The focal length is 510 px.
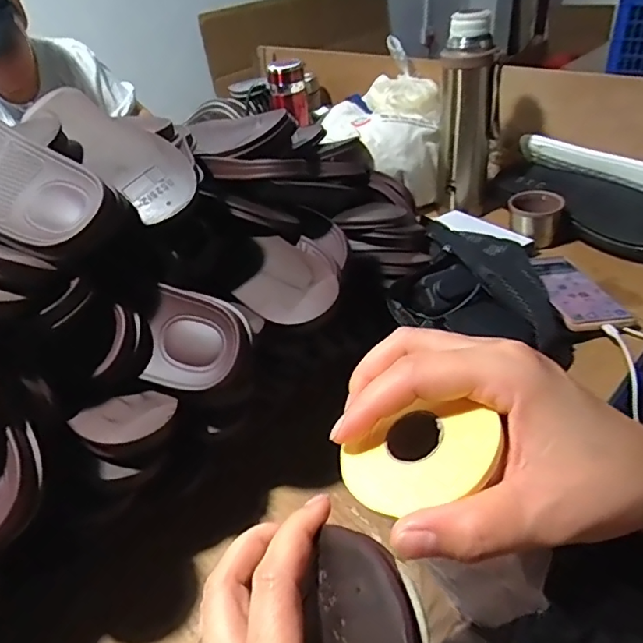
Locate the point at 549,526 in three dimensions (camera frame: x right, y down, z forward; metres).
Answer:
(0.082, 0.073, 0.192)

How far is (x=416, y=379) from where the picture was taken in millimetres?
218

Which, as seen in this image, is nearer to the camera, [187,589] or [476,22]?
[187,589]

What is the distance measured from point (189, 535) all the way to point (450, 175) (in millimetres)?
649

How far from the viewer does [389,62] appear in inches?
38.23

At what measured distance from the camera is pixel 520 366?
0.209 meters

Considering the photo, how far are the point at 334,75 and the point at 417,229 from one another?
25.65 inches

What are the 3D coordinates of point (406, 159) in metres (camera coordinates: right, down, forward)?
(0.136, -0.261, 0.815)

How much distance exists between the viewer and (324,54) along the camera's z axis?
110.3 centimetres

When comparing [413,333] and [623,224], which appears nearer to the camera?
[413,333]

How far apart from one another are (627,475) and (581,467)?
0.019 meters

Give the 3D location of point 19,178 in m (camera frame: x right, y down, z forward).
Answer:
(-0.249, -0.119, 0.403)

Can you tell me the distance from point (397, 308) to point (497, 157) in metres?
0.487

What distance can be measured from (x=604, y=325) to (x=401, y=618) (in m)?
0.522

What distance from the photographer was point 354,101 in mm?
1004

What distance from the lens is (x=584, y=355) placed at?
59.4 cm

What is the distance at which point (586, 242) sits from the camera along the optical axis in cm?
75.2

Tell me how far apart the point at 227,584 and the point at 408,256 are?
50.6cm

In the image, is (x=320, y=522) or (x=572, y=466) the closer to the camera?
(x=572, y=466)

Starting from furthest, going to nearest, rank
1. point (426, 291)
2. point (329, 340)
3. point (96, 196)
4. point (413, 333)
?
point (426, 291), point (329, 340), point (96, 196), point (413, 333)

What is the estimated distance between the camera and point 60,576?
406 millimetres

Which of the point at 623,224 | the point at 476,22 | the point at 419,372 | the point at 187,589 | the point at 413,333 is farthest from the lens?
the point at 623,224

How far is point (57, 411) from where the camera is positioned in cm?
37.9
